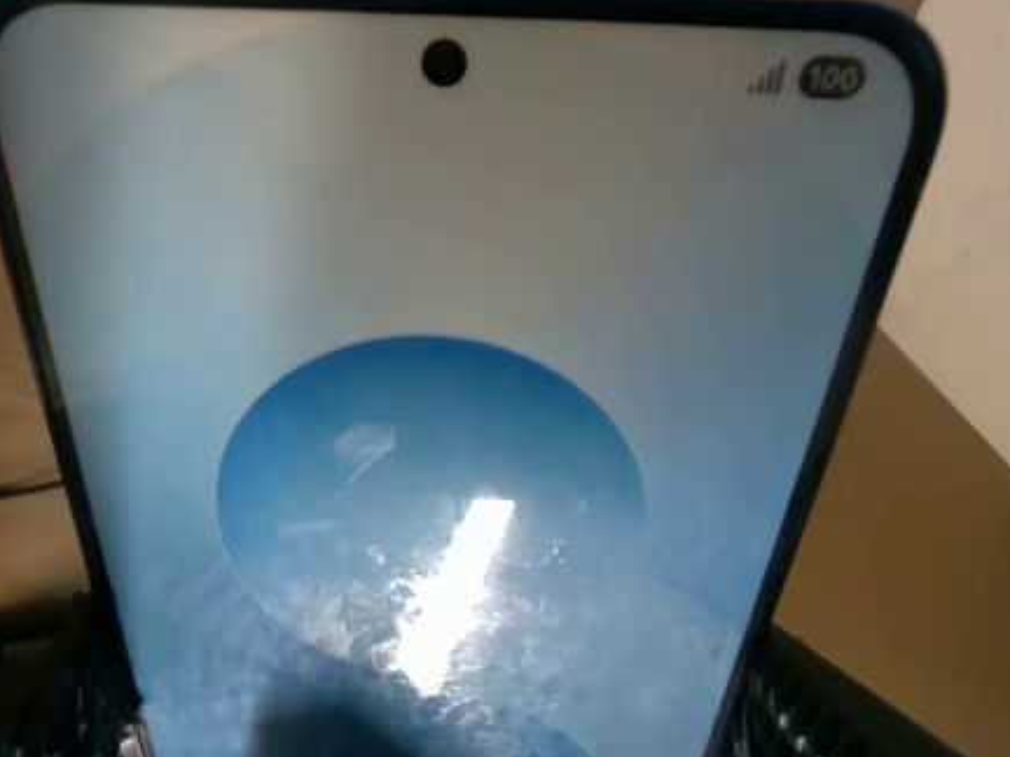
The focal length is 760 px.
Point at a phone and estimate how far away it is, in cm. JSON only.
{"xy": [452, 241], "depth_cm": 6.4}
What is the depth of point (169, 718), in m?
0.092
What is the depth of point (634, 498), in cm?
7.5
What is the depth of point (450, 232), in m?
0.064
